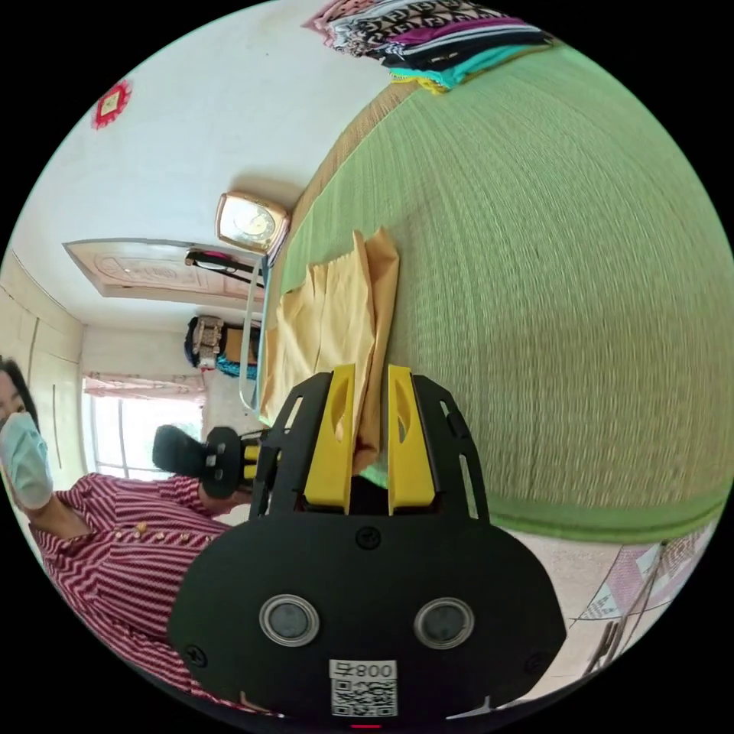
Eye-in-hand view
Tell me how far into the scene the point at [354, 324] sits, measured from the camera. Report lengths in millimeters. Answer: 328mm
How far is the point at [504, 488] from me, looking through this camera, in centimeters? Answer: 15.2cm
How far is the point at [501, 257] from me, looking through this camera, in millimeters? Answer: 168mm
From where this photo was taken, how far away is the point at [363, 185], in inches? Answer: 15.0in
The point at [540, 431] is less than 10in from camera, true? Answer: Yep
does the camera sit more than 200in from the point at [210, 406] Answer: Nope
